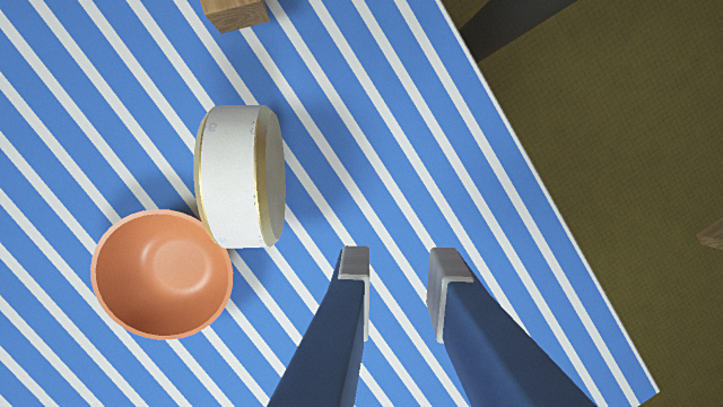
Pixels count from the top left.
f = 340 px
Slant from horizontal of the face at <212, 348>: 0°
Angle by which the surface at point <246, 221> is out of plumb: 61°
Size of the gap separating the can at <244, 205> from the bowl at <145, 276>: 8 millimetres
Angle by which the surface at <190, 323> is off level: 65°
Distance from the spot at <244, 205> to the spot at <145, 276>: 136 millimetres
